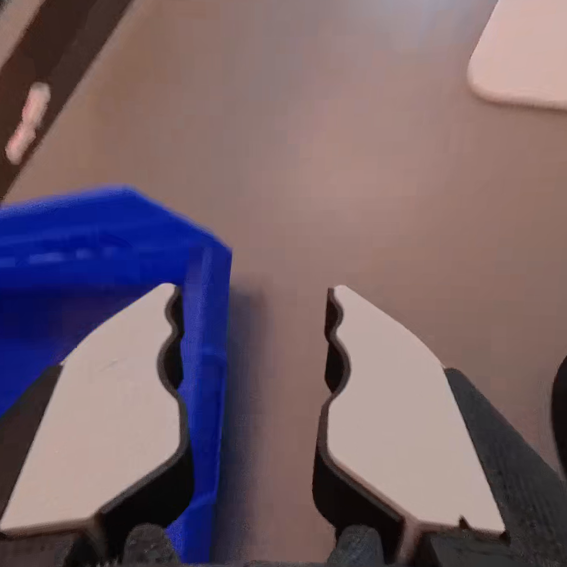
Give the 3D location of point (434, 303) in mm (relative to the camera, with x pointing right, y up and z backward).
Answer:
(77, -12, -219)

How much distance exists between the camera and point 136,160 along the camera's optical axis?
33.0 centimetres

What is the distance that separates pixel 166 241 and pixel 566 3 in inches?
9.44

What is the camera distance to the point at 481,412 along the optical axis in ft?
0.270

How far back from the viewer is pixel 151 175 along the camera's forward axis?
0.320m

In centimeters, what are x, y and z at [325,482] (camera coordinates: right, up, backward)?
(0.7, -3.6, -7.1)

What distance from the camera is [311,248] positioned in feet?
0.832

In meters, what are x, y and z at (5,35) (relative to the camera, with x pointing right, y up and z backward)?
(-0.307, 0.269, -0.456)

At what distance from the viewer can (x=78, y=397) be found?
7.9 cm

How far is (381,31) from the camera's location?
0.274 metres

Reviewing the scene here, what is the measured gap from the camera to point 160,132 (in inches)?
12.88

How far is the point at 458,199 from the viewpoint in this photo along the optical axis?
9.01 inches

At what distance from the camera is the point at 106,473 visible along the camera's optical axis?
0.064 meters
